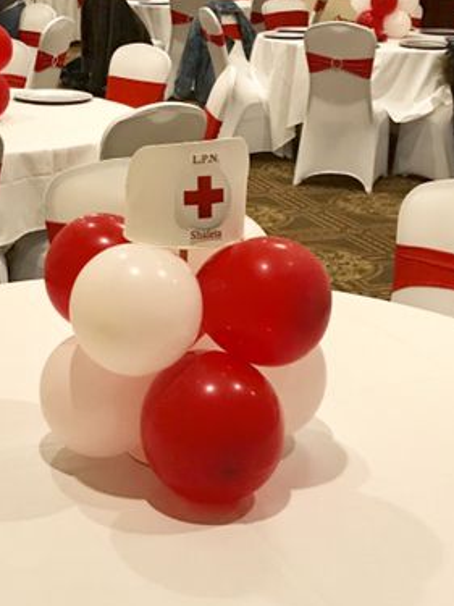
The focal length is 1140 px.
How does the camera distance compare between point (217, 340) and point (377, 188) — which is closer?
point (217, 340)

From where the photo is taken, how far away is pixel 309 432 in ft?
5.52

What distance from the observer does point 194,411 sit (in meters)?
1.37

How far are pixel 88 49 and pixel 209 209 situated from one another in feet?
23.3

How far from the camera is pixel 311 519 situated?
1455mm

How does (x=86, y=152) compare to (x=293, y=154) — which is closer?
(x=86, y=152)

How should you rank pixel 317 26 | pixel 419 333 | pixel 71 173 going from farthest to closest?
pixel 317 26 > pixel 71 173 > pixel 419 333

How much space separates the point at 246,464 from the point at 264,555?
0.35 feet

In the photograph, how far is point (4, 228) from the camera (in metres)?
3.64

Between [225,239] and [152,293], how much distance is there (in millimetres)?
170

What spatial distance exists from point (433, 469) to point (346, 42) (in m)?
5.16

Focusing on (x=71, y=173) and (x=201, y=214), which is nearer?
(x=201, y=214)

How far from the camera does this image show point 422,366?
76.5 inches

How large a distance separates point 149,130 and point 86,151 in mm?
315

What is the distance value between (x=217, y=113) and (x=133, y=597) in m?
6.23

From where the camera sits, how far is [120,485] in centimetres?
150

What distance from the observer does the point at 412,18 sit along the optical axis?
7896mm

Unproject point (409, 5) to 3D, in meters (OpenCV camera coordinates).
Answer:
(1.22, -1.99, 7.60)

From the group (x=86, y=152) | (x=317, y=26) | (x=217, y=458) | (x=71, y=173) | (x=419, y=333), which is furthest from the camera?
(x=317, y=26)

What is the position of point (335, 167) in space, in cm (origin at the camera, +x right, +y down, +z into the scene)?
(65, -81, 685)

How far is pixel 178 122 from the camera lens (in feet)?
11.5

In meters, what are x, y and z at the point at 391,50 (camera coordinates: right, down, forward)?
(0.99, -1.51, 6.83)

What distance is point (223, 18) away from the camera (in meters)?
7.77
